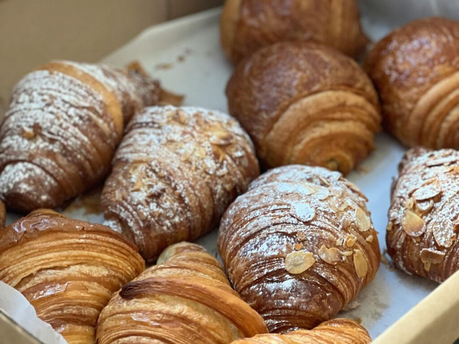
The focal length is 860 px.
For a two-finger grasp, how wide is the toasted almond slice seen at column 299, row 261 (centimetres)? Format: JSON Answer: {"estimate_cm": 1.3}
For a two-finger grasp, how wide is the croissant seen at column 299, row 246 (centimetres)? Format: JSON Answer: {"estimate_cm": 9.6}
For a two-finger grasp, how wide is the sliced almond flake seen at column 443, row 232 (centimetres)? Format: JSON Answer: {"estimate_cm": 1.3}
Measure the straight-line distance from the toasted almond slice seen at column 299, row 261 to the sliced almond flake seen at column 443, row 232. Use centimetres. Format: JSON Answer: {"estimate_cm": 9.3}
